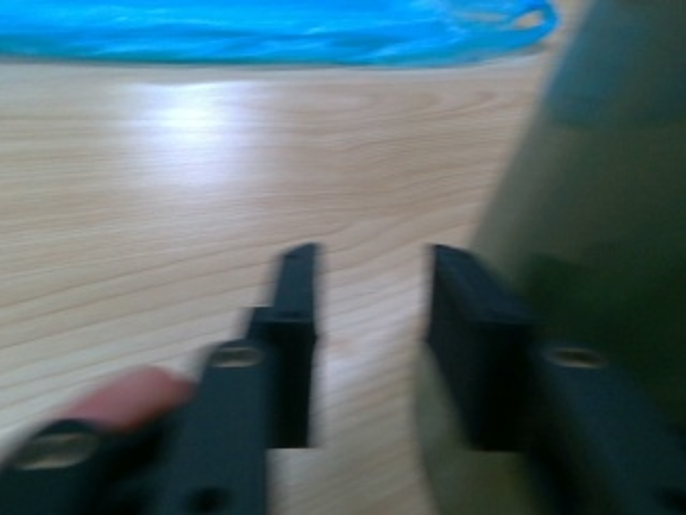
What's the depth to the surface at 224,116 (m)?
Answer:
0.229 meters from the camera.
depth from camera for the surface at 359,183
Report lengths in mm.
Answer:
I'd say 222 millimeters.
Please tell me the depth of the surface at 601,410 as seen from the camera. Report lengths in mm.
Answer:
I'd say 58 millimeters.
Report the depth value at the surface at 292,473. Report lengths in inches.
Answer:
Somewhere near 5.2 inches.
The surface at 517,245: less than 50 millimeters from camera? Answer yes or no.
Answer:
no
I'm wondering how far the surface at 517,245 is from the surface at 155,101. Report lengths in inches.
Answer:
Close to 7.6 inches.
